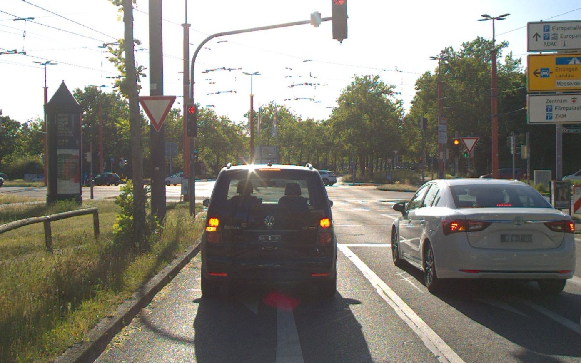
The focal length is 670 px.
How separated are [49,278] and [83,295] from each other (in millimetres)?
427

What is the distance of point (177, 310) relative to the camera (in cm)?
758

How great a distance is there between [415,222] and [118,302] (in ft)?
15.8

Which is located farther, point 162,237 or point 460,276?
point 162,237

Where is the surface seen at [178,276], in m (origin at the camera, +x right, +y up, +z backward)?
(-1.67, -1.35, -10.04)

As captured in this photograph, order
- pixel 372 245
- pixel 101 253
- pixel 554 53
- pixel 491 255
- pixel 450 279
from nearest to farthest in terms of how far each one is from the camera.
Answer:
1. pixel 491 255
2. pixel 450 279
3. pixel 101 253
4. pixel 372 245
5. pixel 554 53

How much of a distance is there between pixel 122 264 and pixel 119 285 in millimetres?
1541

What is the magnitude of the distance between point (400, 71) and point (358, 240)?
20.5 metres

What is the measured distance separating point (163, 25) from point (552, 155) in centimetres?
6766

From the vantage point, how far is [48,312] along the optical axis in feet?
21.1

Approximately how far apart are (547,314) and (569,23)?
17327mm

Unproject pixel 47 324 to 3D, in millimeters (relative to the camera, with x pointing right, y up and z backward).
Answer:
(-2069, -1161, -5702)

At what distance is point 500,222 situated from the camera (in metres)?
8.21

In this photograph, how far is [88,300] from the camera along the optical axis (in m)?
7.06

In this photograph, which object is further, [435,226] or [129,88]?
[129,88]

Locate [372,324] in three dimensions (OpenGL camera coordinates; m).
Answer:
(0.86, -1.43, -7.07)

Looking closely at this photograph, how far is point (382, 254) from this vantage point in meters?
13.2

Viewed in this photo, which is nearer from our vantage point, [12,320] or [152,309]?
[12,320]

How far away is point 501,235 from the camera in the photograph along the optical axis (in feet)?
26.6

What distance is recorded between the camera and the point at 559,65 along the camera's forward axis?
22480 millimetres

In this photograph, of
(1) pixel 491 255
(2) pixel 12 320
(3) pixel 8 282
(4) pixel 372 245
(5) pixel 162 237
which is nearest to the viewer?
(2) pixel 12 320

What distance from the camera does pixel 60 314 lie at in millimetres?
6072

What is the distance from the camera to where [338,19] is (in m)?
16.9
